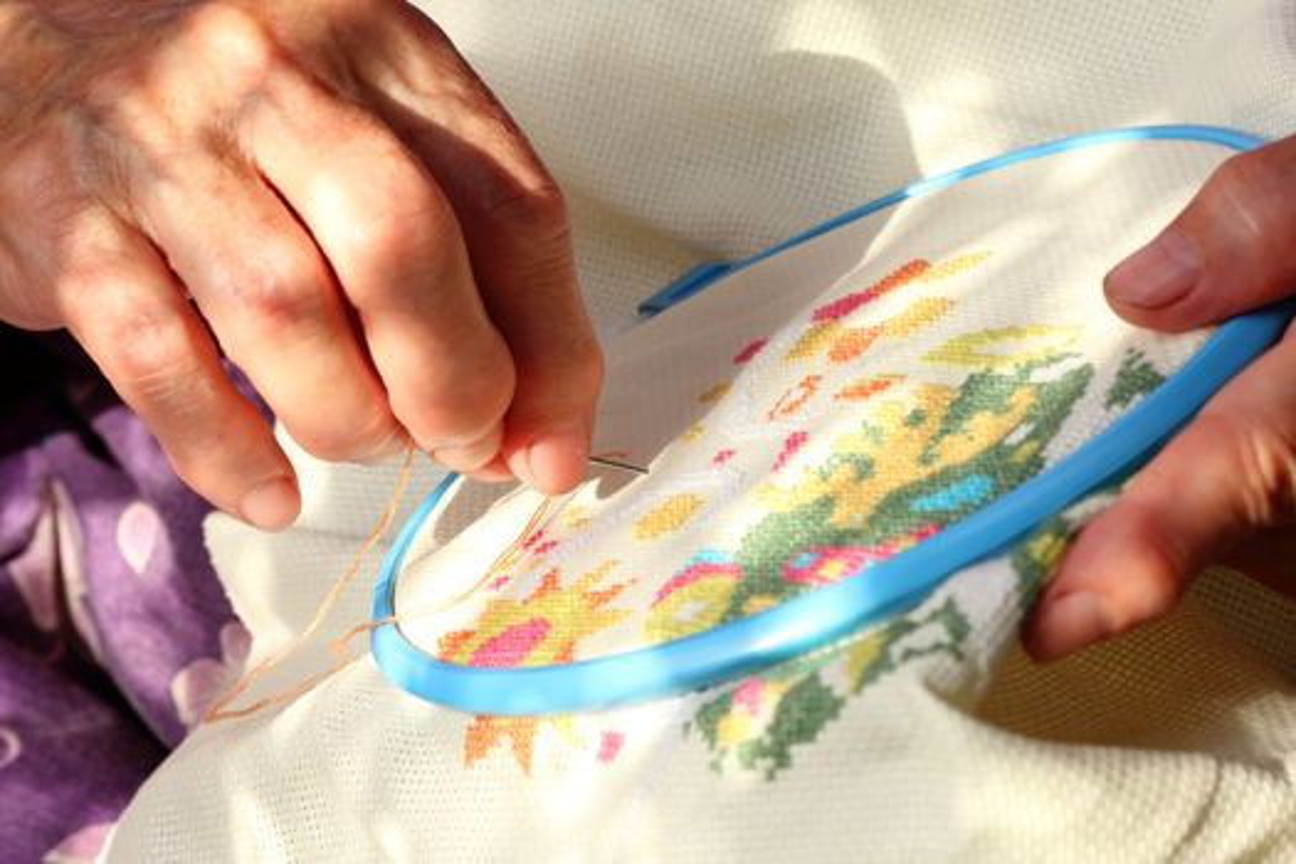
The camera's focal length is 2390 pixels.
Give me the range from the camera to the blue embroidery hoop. 38.7 centimeters.
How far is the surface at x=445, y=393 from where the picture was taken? 44.8 centimeters.
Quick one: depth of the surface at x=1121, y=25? 52.8 centimeters.
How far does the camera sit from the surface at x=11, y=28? 52.5 centimeters.
